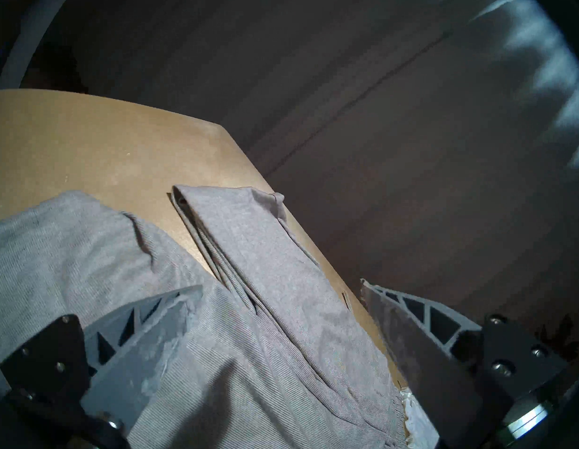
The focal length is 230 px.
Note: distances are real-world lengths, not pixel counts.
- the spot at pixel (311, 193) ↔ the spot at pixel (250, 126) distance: 432 millimeters
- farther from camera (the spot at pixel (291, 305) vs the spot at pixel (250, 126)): the spot at pixel (250, 126)
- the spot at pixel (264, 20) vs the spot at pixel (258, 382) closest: the spot at pixel (258, 382)
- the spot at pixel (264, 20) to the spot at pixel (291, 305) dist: 1221 millimeters
